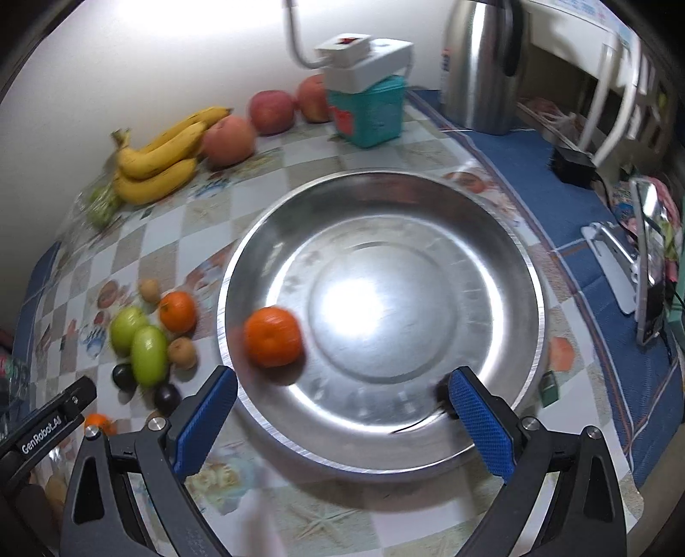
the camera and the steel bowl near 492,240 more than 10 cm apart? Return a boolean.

true

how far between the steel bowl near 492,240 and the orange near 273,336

~18.1 cm

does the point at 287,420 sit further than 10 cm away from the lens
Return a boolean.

true

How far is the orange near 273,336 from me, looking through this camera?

~15.7 cm

